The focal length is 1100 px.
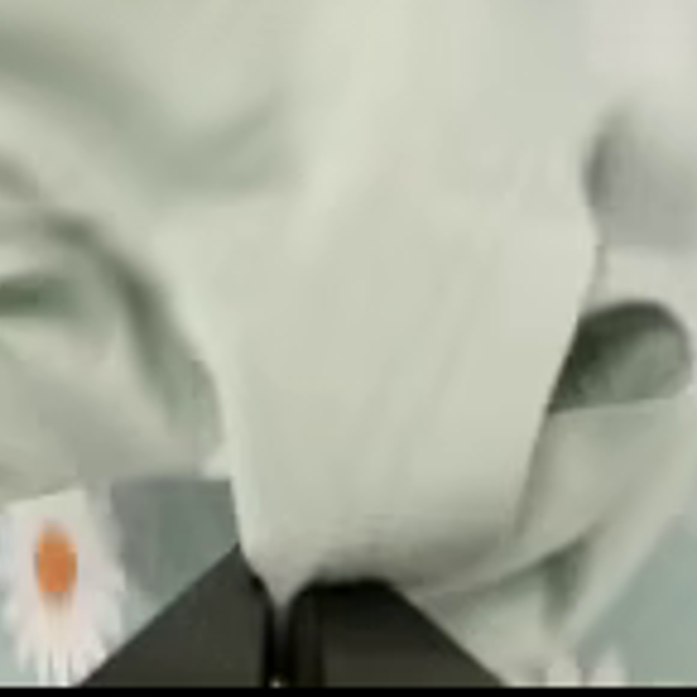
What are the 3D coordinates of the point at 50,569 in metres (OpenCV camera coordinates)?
(-0.149, 0.111, 0.543)

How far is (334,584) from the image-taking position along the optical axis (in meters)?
0.17

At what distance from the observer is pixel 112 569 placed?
1.682 feet

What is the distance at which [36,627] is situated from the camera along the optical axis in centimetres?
55.0

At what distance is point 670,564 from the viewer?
35.9 centimetres

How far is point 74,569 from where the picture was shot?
53.1 centimetres

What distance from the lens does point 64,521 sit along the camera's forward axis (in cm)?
53.4

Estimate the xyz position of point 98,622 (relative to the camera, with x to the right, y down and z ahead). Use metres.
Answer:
(-0.119, 0.131, 0.519)

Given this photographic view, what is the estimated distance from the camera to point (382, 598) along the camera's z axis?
0.16 meters

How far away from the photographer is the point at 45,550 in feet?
1.79

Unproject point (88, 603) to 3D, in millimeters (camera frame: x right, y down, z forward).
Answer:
(-125, 123, 524)

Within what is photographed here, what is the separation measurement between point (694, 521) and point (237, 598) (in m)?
0.23

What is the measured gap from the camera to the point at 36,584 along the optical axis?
0.55 m
